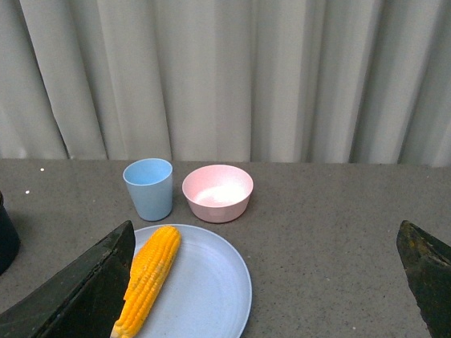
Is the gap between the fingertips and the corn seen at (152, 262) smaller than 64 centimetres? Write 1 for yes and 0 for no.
1
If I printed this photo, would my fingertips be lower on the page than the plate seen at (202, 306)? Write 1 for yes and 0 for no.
0
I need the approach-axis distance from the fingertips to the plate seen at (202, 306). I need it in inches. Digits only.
6.7
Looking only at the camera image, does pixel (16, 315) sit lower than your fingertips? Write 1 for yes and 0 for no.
1
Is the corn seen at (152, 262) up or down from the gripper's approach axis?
down
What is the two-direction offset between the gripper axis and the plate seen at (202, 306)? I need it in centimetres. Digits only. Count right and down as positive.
(-4.7, 28.3)
